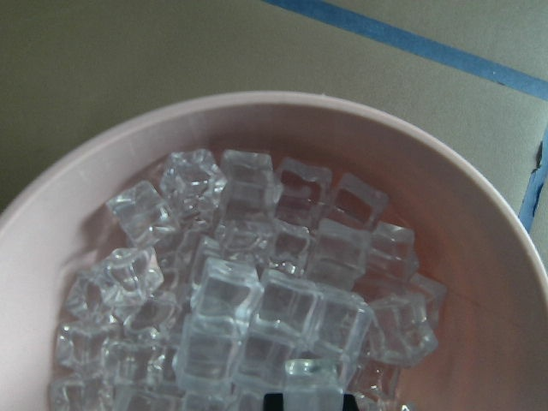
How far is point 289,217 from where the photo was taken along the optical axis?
0.551 feet

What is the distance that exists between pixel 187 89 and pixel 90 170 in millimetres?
97

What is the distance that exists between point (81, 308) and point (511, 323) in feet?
0.556

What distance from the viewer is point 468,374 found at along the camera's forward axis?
171mm

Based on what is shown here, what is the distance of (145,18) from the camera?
0.647ft

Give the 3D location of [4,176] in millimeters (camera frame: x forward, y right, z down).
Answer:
(197, -135, -14)

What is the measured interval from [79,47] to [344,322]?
0.181 metres

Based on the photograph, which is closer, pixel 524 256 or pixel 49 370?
pixel 524 256

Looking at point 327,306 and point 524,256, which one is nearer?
point 524,256

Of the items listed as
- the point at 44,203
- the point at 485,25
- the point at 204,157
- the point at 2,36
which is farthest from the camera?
the point at 485,25

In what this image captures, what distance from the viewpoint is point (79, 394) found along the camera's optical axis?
0.164m

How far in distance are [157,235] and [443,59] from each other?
17.7cm

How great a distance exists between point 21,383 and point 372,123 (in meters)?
0.159

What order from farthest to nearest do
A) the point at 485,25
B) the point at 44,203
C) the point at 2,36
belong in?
the point at 485,25 → the point at 2,36 → the point at 44,203

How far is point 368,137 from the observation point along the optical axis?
5.22 inches

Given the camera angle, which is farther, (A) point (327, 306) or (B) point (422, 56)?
(B) point (422, 56)

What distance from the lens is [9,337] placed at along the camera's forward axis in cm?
13.9

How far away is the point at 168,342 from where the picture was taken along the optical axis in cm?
16.5

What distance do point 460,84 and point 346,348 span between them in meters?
0.155

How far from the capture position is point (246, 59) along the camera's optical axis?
0.205m

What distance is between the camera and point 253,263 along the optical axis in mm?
165

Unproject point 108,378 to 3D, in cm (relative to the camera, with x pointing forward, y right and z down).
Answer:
(16.5, -7.0, 7.3)

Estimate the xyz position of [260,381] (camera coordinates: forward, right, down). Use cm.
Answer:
(16.3, -0.6, 7.3)
